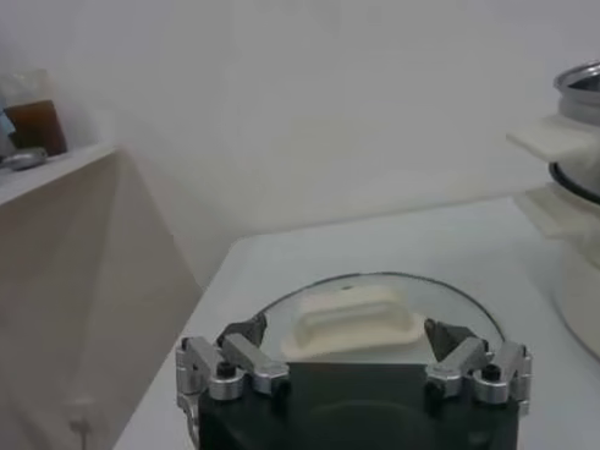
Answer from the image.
(1) Which is nearer to the camera, would you say: the spot at pixel (406, 241) or the lid near (354, 322)?
[A] the spot at pixel (406, 241) [B] the lid near (354, 322)
Solution: B
(2) What depth would a depth sensor at the camera report for the spot at pixel (258, 122)?
[A] 143.6 cm [B] 96.4 cm [C] 64.8 cm [D] 43.5 cm
Solution: C
(3) Is the spot at pixel (440, 264) farther from the camera than the spot at pixel (406, 55)?
[A] No [B] Yes
Solution: A
